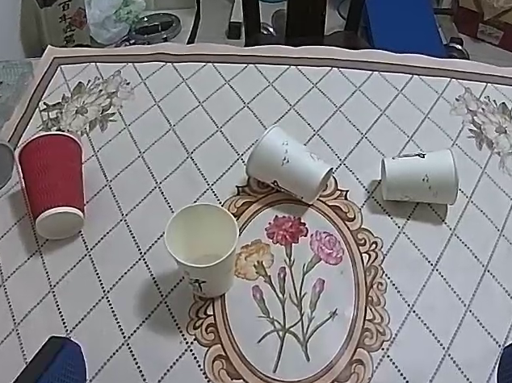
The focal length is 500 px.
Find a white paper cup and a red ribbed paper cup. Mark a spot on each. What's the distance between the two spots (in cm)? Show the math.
White paper cup: at (283, 163), depth ~ 58.4 cm
Red ribbed paper cup: at (53, 156), depth ~ 54.8 cm
Difference across the image ~ 27.6 cm
Depth difference = 58.4 - 54.8 = 3.6 cm
Distance = sqrt(difference across the image**2 + depth difference**2) = sqrt(27.6**2 + 3.6**2) = 27.8 cm
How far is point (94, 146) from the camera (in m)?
0.664
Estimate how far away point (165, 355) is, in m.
0.485
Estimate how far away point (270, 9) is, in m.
2.370
